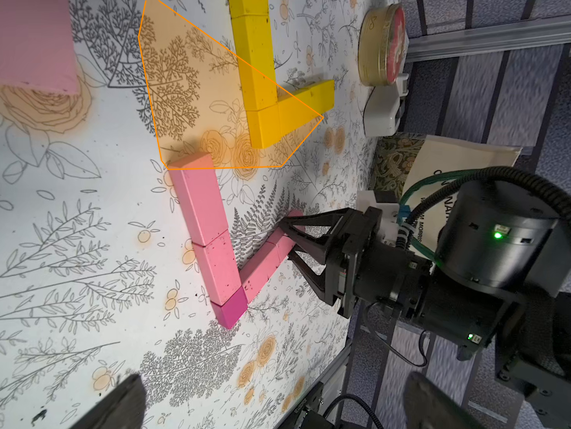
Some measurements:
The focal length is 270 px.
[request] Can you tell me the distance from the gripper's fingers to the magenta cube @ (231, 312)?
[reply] Approximately 6.3 inches.
